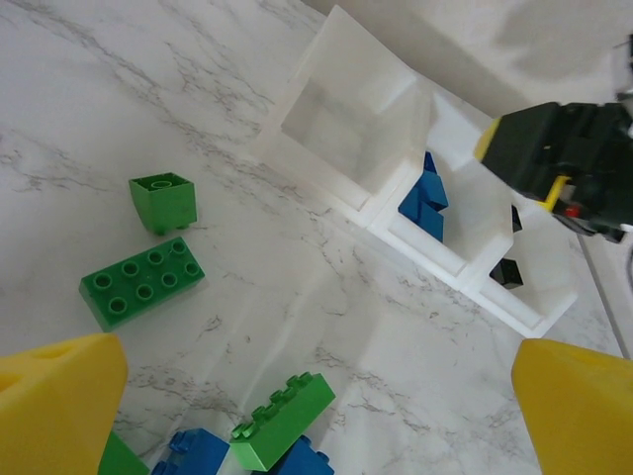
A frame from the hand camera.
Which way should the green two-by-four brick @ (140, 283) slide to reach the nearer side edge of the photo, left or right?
Left.
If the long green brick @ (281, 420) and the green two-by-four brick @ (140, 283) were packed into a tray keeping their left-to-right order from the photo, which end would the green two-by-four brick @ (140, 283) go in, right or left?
Left.
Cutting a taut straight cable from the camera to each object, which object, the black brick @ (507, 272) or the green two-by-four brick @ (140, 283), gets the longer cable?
The black brick.
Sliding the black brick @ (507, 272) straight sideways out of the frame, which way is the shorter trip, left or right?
Right.
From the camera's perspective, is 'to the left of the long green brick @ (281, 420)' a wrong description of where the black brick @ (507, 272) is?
Yes.
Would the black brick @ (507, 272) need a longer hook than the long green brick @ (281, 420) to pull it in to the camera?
Yes.
